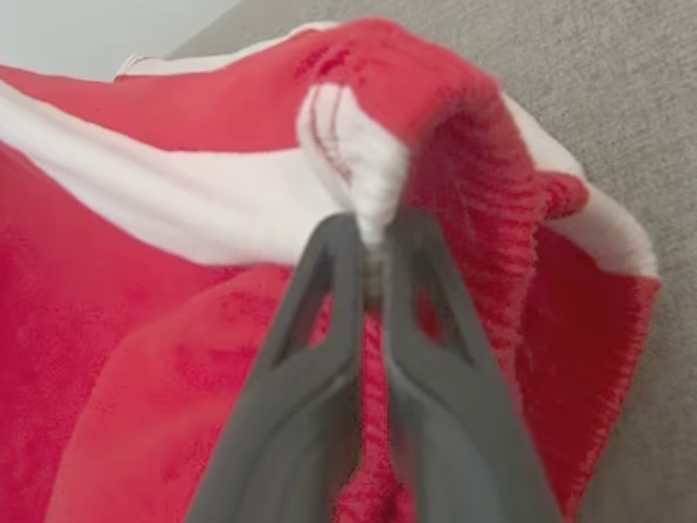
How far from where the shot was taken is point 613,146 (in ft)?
0.552

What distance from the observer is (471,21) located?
9.08 inches

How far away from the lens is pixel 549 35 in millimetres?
202

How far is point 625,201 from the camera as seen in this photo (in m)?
0.159

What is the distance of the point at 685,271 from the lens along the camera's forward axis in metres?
0.143

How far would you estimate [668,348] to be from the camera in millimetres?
139

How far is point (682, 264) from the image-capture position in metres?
0.145

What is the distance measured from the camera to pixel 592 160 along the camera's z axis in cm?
17.0

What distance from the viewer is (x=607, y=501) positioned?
0.440 ft
